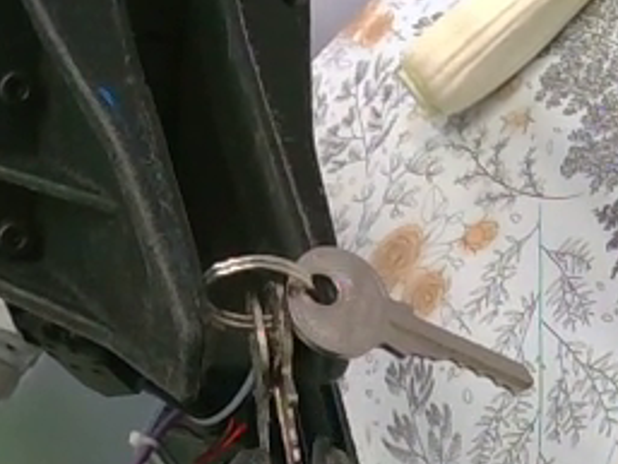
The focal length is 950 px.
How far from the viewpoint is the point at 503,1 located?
0.484 metres

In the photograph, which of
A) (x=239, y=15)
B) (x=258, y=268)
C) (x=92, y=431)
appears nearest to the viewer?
(x=258, y=268)

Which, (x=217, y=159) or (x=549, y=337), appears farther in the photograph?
(x=549, y=337)

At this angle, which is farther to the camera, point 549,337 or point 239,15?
point 549,337

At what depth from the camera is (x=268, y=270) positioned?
0.494ft

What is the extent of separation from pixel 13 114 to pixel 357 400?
295mm

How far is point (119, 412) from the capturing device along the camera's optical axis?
640 mm

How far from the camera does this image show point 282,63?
0.586ft

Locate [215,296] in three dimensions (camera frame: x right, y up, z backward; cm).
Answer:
(-1.5, -1.1, -15.4)

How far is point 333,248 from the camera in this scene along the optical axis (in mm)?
153

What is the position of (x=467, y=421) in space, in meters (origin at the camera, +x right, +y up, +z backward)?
(0.066, -0.080, -0.390)

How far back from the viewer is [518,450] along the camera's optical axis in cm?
36.2

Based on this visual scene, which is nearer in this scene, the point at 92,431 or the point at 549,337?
the point at 549,337

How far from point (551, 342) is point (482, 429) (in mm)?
45

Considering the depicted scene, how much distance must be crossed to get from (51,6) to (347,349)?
0.252 ft

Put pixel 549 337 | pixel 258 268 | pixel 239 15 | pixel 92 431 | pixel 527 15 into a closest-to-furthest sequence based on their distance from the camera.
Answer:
pixel 258 268
pixel 239 15
pixel 549 337
pixel 527 15
pixel 92 431

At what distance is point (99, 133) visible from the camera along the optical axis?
156 mm

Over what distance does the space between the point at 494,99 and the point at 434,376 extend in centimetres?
16.4

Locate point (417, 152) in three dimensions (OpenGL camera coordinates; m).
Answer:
(0.060, 0.043, -0.535)

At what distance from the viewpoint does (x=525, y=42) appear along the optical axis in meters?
0.489

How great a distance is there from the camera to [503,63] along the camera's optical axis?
492 millimetres

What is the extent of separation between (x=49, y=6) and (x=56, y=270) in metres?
0.051

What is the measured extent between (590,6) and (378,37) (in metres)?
0.187
